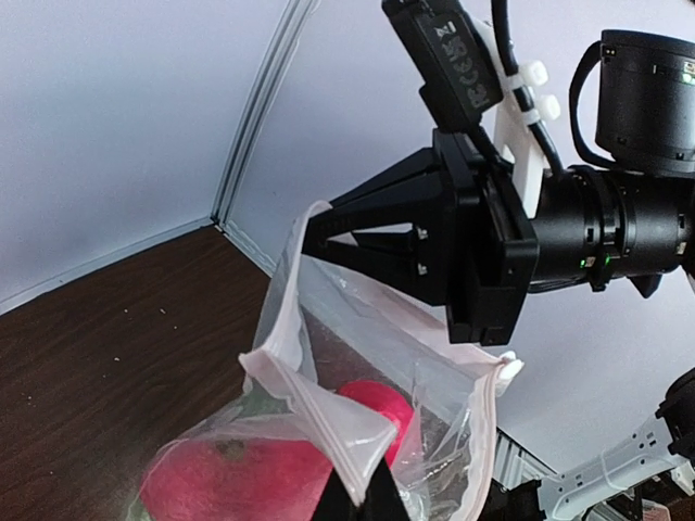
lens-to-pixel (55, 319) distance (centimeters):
39.5
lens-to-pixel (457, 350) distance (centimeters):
17.7
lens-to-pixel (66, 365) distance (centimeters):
36.4
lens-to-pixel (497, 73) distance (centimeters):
10.2
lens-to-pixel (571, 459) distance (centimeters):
59.3
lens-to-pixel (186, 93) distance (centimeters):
47.4
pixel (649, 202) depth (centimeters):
13.5
